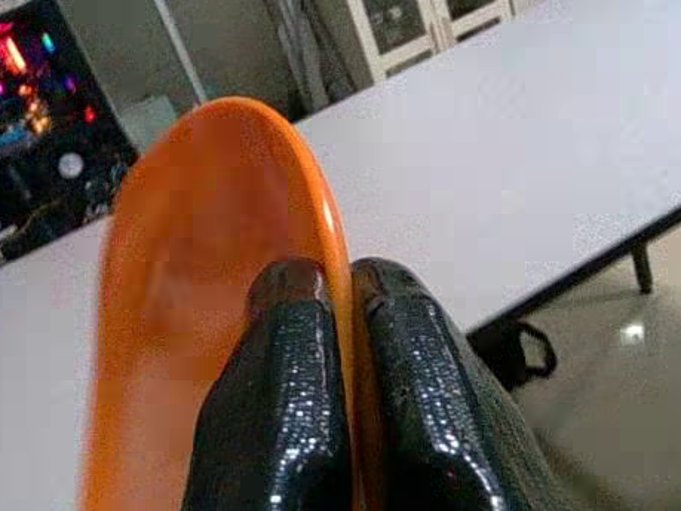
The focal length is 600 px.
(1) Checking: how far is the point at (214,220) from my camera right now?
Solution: Looks like 168 mm.
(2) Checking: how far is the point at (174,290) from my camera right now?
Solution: Looks like 193 mm.
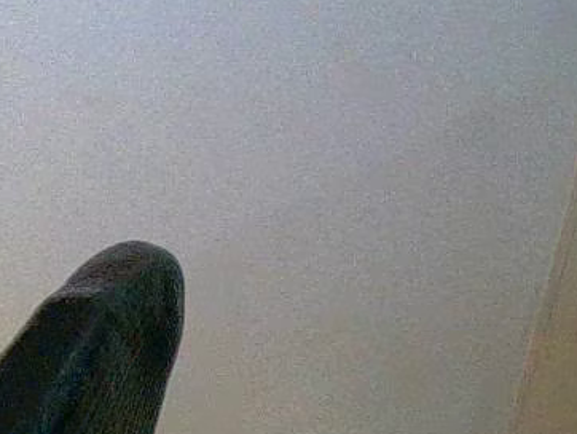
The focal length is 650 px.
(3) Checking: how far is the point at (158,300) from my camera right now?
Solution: Looks like 92 mm.
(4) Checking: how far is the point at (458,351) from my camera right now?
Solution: Looks like 627 mm.
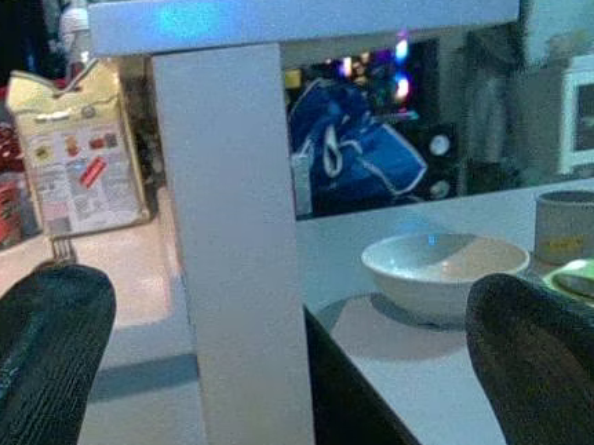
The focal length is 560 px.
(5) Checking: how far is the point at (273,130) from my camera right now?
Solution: Looks like 404 mm.
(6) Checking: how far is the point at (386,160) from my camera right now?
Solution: Looks like 1174 mm.
